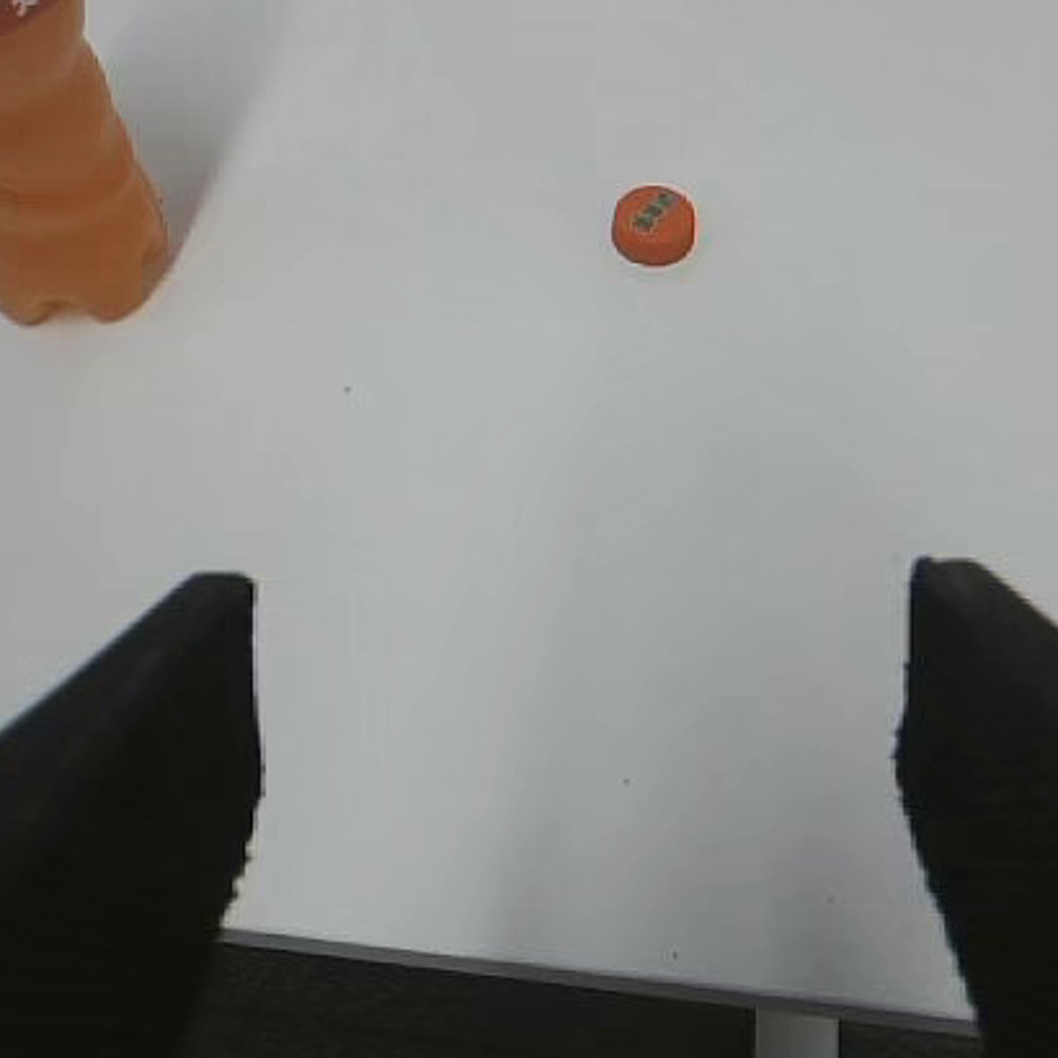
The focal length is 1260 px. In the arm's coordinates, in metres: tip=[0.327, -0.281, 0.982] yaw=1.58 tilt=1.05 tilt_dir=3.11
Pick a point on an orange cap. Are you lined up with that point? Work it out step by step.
Orange cap: at (656, 223)
Where the gripper would land if lowered straight down: (510, 1054)
Gap right in the image: about 0.044 m
Gap up in the image: about 0.255 m
Image right, in the arm's axes = (cos(yaw), sin(yaw)) = (cos(1.58), sin(1.58)) = (-0.009, 1.000)
Image up, in the arm's axes = (-sin(yaw), cos(yaw)) = (-1.000, -0.009)
Move = gap right * image right + gap up * image up = 0.044 * (-0.009, 1.000) + 0.255 * (-1.000, -0.009) = (-0.255, 0.042) m
Goal = tip + move = (0.327, -0.281) + (-0.255, 0.042) = (0.072, -0.239) m
Length of the move = sqrt((-0.255)^2 + 0.042^2) = 0.258 m
Lined up (within 0.02 m)? 0.258 >= 0.02, so no
